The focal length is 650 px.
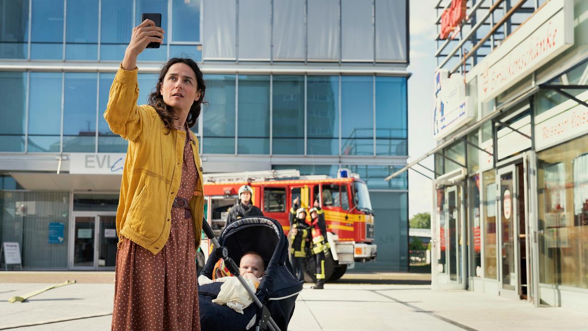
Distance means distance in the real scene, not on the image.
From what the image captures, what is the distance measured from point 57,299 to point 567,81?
344 inches

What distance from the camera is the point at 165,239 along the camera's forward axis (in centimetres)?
286

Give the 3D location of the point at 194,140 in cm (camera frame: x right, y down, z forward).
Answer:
(-52, -13, 338)

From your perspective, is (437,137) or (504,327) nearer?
(504,327)

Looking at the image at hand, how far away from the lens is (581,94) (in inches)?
360

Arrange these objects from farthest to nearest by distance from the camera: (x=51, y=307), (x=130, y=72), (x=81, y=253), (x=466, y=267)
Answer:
(x=81, y=253)
(x=466, y=267)
(x=51, y=307)
(x=130, y=72)

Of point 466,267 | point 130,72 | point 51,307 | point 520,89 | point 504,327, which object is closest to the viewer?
point 130,72

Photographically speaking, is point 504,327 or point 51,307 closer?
point 504,327

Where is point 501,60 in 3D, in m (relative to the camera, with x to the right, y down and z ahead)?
(3.87, -1.95, 12.05)

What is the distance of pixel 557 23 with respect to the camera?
9.41m

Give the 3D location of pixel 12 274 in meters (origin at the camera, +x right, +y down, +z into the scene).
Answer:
(-8.39, 3.25, 19.28)

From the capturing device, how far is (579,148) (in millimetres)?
9219

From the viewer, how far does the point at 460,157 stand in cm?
1505

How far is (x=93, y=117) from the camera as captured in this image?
77.6 ft

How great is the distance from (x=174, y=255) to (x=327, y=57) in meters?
21.7

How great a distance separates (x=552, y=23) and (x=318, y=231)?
22.5 feet

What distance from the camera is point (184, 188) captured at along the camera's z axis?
312cm

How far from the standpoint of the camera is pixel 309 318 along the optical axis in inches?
321

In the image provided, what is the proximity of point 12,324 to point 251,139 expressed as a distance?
1668cm

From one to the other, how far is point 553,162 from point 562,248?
1343 millimetres

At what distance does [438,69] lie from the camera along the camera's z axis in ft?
55.5

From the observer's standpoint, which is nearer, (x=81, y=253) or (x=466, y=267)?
(x=466, y=267)

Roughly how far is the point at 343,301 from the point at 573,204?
153 inches
